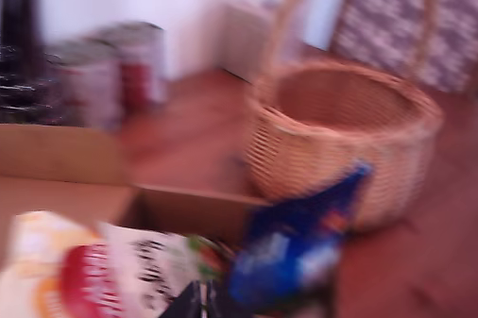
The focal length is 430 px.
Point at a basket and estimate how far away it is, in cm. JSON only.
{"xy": [326, 115], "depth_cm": 57.4}
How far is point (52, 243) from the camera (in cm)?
32.7
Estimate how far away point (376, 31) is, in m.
0.79
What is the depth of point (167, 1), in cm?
75.2
